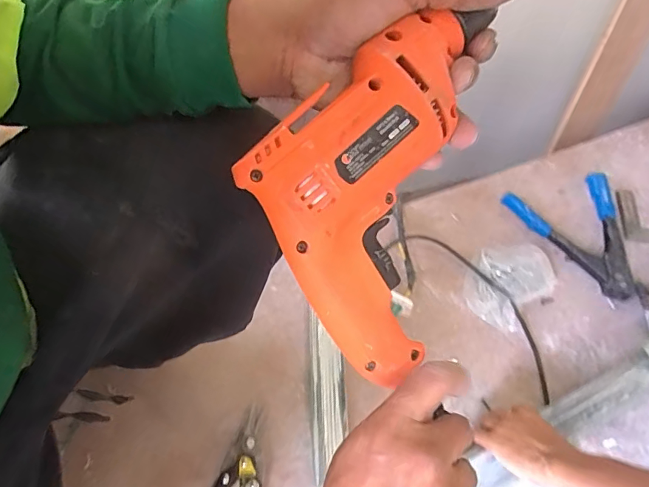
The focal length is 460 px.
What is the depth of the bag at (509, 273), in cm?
74.9
